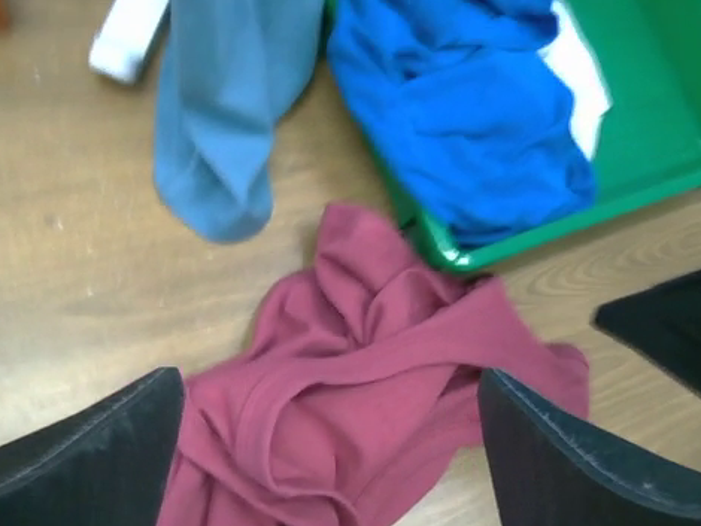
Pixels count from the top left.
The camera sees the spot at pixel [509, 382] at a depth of 127 millimetres.
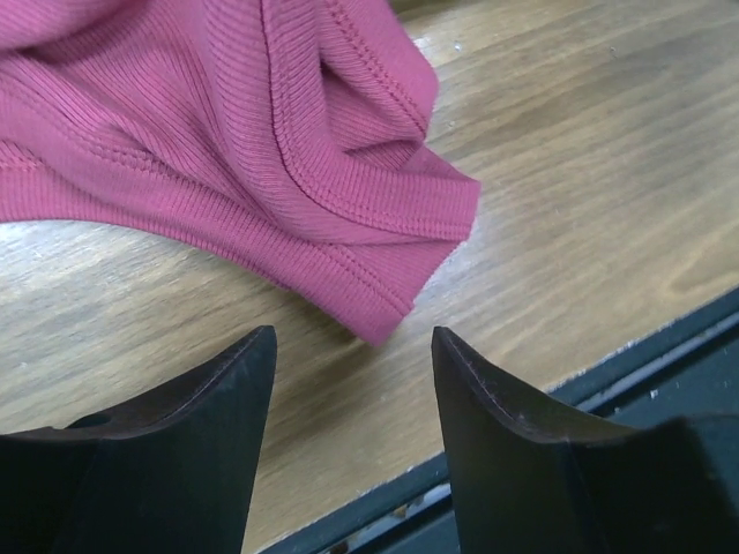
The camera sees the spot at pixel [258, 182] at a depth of 110 millimetres.
